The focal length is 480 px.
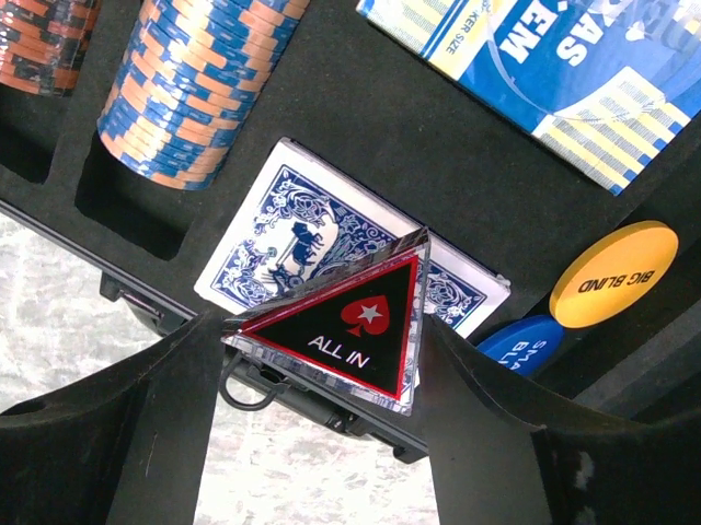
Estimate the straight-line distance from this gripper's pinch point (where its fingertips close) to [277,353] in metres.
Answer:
0.018

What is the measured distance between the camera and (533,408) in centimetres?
7.3

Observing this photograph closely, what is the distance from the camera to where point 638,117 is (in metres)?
0.127

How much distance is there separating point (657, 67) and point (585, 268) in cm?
6.3

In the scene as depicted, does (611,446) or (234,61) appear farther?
(234,61)

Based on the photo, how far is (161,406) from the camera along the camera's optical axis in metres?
0.093

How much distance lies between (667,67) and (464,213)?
64 mm

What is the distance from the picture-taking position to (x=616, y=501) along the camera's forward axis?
48 mm

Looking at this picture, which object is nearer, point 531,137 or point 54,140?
point 531,137

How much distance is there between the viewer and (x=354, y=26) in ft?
0.430

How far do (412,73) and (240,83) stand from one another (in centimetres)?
4.9

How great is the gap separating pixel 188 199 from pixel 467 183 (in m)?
0.103

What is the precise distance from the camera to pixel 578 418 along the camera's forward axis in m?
0.067

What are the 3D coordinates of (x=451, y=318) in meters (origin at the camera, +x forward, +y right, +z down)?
(0.165, 0.035, 0.019)

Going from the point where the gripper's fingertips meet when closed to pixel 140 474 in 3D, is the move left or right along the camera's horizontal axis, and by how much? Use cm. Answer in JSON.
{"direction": "left", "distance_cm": 2.8}

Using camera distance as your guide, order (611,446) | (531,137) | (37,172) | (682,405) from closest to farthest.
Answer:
(611,446) → (531,137) → (37,172) → (682,405)

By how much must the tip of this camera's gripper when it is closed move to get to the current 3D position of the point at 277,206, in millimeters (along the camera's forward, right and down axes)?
(3, -14, -36)

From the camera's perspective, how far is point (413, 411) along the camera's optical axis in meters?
0.194

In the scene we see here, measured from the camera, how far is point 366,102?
140 millimetres

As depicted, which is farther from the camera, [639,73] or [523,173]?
[523,173]

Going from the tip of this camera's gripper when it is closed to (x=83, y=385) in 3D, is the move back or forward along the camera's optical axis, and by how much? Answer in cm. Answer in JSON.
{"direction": "back", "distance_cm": 6.5}

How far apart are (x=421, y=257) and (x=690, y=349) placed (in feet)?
0.461

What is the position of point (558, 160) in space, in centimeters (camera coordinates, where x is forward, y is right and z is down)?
(14.4, 6.2, -3.1)

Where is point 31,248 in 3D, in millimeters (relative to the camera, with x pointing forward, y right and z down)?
(240, -166, -7)

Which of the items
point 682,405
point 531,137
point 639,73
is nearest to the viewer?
point 639,73

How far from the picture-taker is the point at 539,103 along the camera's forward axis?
127 mm
